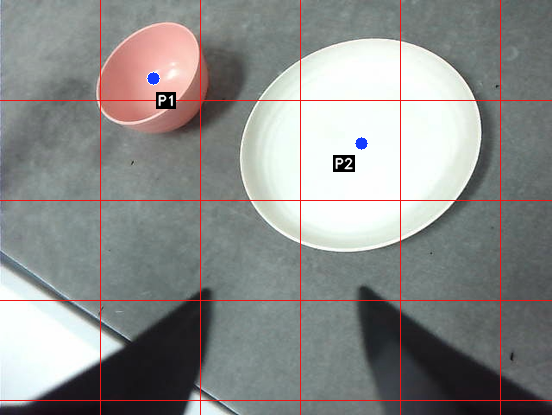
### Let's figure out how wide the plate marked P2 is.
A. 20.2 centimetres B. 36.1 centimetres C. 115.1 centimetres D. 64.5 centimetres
A

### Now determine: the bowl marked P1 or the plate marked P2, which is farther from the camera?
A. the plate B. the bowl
B

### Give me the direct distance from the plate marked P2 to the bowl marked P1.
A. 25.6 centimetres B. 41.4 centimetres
A

